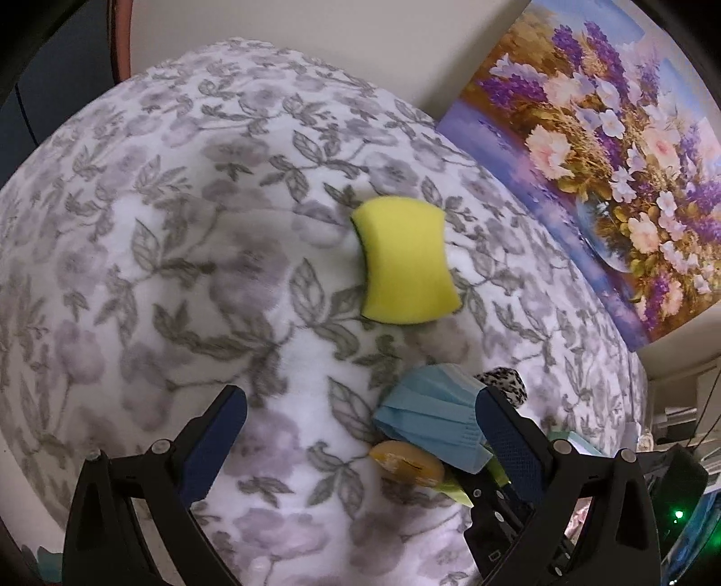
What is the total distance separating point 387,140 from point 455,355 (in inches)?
10.44

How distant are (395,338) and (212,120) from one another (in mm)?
318

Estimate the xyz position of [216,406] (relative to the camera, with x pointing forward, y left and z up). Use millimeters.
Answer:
(88, 52, -36)

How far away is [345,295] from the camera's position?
8.48 inches

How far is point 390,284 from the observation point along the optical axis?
0.19 metres

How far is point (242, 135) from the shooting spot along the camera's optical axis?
238 mm

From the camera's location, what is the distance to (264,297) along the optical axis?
0.20m

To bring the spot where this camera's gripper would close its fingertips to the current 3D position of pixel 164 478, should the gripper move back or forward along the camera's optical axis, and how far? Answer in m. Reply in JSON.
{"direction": "back", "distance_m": 0.081}

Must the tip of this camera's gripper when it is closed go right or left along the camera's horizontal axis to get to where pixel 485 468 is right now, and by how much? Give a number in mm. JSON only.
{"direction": "right", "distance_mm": 79}

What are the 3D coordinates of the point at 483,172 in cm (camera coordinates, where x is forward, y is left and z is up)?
(34.2, -18.2, 20.1)

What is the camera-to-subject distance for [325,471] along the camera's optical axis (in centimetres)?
16.9

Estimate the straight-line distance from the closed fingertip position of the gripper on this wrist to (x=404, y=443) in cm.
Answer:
6.2

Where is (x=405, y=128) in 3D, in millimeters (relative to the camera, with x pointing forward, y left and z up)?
(322, -64, 252)

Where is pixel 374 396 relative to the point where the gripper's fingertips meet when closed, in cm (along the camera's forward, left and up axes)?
(6.7, -1.2, -2.9)

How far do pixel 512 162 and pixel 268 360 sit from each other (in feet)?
1.34

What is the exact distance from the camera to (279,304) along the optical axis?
0.645 feet

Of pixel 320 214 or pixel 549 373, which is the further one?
pixel 549 373

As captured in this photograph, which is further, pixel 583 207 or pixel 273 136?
pixel 583 207

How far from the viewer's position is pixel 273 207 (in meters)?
0.22

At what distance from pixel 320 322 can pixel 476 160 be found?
347mm

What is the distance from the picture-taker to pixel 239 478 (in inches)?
5.88

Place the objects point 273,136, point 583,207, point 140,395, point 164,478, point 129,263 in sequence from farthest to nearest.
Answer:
point 583,207 → point 273,136 → point 129,263 → point 140,395 → point 164,478

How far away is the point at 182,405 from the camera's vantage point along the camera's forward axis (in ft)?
0.50

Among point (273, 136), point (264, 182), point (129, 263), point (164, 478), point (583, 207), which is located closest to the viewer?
point (164, 478)

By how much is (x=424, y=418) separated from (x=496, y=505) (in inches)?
2.80

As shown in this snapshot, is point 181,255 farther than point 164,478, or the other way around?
point 181,255

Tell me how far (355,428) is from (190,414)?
11.7 centimetres
